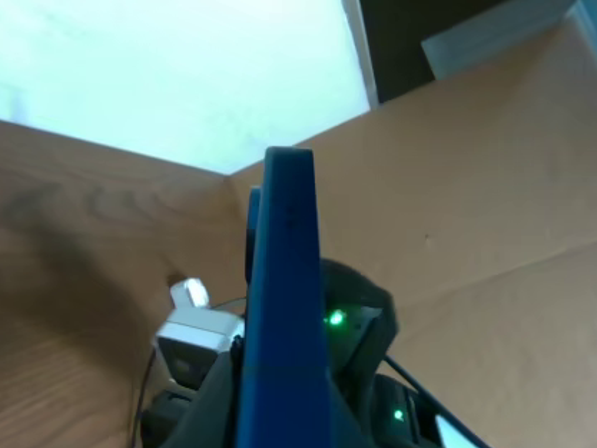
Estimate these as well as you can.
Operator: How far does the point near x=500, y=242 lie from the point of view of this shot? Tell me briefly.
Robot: The point near x=500, y=242 sits about 92.8 centimetres away.
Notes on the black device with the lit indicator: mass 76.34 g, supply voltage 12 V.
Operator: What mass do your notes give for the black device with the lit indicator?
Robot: The notes give its mass as 76.34 g.
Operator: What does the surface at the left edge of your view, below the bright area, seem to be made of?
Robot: Wood or a wood-grain laminate
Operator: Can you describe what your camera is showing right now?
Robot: A tall dark blue bar, probably part of my gripper, rises in front of black devices with glowing green lights and a small white-and-black object, with brown surfaces and a bright white area behind them.
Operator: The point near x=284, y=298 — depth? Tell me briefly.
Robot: Its depth is about 8.0 centimetres.
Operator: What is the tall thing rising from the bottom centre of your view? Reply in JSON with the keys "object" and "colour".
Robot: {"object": "upright bar, probably a gripper finger", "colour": "dark blue"}
